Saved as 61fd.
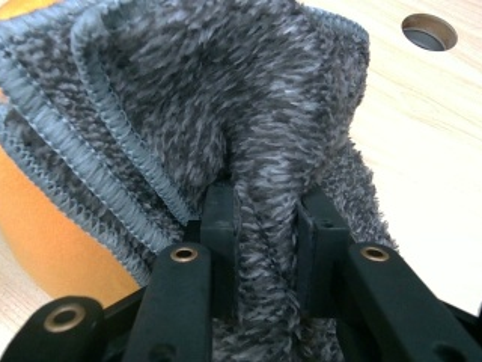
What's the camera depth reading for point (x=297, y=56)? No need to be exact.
86 millimetres

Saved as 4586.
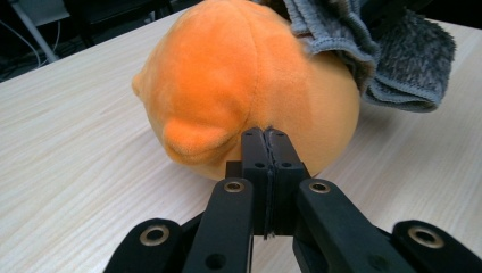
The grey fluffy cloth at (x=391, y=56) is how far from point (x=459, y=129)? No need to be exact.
125 millimetres

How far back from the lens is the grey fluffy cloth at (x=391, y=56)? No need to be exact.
149 millimetres

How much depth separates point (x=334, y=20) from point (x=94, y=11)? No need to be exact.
961 millimetres

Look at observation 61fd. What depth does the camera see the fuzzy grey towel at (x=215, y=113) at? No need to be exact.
89 millimetres

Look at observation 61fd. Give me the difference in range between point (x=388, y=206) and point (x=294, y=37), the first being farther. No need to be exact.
134 millimetres

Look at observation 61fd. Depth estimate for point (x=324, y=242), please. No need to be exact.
76 millimetres

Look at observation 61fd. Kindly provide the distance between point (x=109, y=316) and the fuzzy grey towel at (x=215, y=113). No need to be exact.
55 millimetres

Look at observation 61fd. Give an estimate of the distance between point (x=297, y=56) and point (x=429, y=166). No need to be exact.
192 millimetres

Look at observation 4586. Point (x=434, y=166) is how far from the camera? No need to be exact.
190 millimetres

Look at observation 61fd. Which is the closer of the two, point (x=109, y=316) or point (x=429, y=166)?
Point (x=109, y=316)

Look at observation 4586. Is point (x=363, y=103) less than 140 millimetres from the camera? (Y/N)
N

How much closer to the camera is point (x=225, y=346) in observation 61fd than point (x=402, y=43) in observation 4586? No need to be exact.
60 millimetres

